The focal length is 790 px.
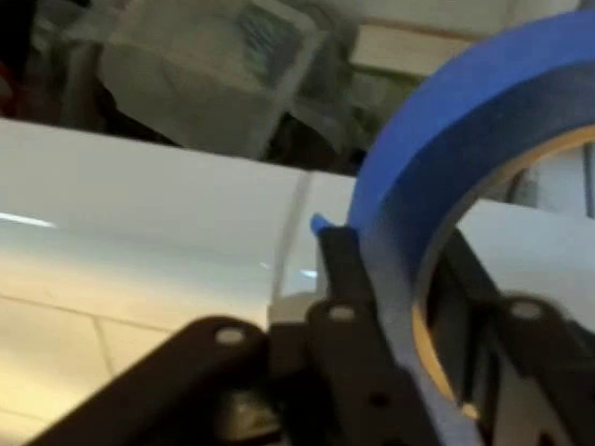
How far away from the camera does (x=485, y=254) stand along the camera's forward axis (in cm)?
26.9

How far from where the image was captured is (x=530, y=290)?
26.4 centimetres

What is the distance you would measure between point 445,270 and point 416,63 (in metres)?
0.217

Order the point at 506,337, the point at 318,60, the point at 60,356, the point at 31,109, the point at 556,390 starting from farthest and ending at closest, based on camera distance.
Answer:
the point at 31,109 → the point at 318,60 → the point at 60,356 → the point at 506,337 → the point at 556,390

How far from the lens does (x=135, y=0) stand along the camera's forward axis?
1.183 ft

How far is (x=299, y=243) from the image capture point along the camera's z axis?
0.888 ft

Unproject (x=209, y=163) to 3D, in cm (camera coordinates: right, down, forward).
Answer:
(-3.2, -2.2, 28.7)

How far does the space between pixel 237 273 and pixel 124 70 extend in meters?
0.147

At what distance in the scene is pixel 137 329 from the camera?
0.303m

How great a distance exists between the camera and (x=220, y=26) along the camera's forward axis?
0.362 metres

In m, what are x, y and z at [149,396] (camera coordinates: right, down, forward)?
(-0.020, 0.023, 0.105)

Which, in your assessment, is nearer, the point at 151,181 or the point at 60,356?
the point at 151,181

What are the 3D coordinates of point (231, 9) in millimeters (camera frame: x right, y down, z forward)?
(-31, -100, 361)

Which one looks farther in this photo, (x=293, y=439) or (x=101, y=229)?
(x=101, y=229)

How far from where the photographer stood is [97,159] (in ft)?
0.940

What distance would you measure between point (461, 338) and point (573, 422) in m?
0.049

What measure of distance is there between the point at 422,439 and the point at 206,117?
0.297 m

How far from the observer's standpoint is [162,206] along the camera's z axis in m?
0.277

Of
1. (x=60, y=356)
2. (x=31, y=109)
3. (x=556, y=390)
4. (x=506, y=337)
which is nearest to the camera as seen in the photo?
(x=556, y=390)

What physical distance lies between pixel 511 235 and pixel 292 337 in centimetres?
16.2

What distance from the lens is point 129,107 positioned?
37.6cm

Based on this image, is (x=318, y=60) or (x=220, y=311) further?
(x=318, y=60)

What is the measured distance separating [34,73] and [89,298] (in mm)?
147
